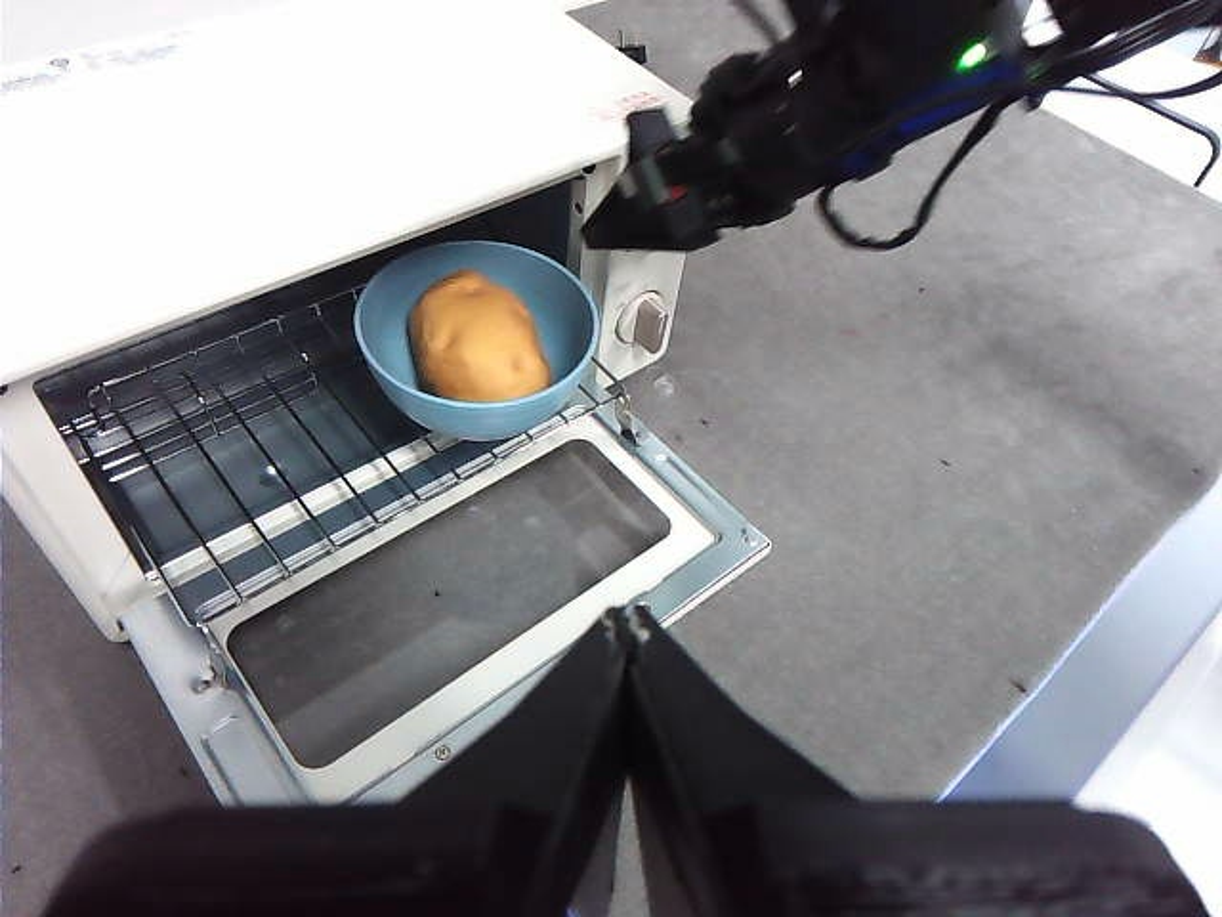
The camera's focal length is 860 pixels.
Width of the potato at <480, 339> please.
about 0.065 metres
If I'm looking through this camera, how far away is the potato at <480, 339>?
about 0.442 metres
